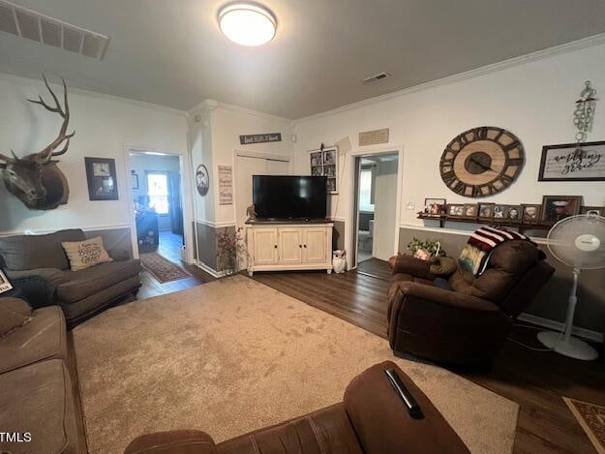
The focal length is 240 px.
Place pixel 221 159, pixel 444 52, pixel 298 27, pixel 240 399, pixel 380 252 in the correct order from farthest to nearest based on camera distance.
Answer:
pixel 380 252 > pixel 221 159 > pixel 444 52 > pixel 298 27 > pixel 240 399

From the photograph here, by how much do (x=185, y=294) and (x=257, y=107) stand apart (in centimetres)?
308

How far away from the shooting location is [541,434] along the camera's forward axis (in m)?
1.43

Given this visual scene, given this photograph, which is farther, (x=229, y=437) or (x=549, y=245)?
(x=549, y=245)

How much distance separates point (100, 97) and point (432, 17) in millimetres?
4196

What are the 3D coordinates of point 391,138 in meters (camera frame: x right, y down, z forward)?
(1.29, -1.27, 3.53)

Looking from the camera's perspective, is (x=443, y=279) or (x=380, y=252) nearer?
(x=443, y=279)

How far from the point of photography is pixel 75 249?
2.95 m

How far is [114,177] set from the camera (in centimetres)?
370

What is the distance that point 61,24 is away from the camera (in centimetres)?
201

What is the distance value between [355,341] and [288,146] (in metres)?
3.74

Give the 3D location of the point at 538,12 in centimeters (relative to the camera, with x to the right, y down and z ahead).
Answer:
(179, -163, 184)

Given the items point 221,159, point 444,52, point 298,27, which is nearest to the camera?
point 298,27

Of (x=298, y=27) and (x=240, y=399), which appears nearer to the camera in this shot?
(x=240, y=399)

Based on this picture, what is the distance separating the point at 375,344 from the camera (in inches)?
88.0

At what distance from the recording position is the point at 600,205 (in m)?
2.23

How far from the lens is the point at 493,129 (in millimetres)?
2701

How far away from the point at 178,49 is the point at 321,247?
3.13 m

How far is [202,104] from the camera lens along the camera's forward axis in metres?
3.75

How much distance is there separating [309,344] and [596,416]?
191 cm

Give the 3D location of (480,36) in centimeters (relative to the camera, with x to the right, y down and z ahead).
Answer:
(157, -168, 215)

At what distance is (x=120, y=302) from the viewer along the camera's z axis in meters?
3.08

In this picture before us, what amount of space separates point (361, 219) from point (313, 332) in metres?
4.32
